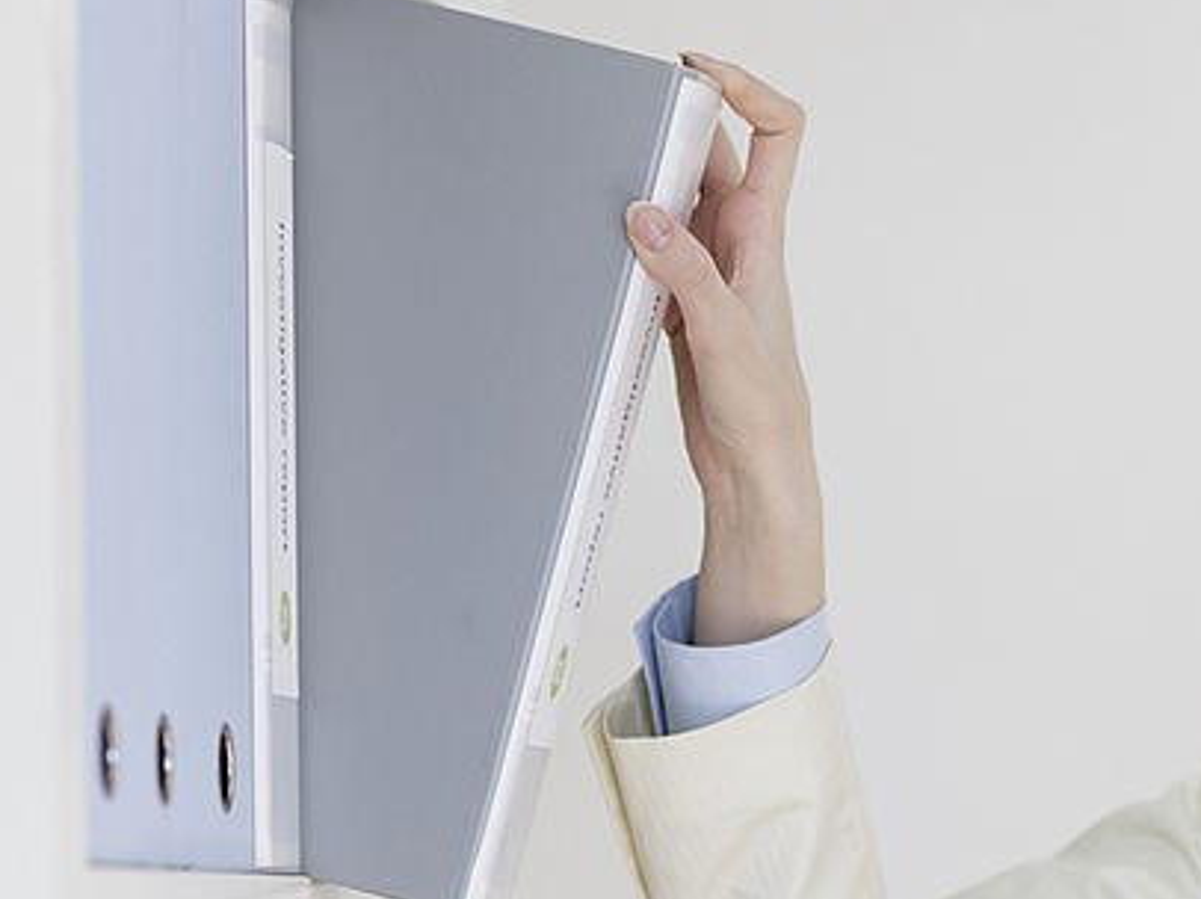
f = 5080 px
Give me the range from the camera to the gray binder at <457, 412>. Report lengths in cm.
169 cm
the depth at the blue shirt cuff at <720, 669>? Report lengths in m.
1.85 m
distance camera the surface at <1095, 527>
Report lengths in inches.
93 in
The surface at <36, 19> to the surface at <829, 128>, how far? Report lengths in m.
0.97 m
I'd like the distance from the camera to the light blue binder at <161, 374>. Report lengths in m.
1.58 m
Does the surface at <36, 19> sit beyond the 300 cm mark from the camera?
no
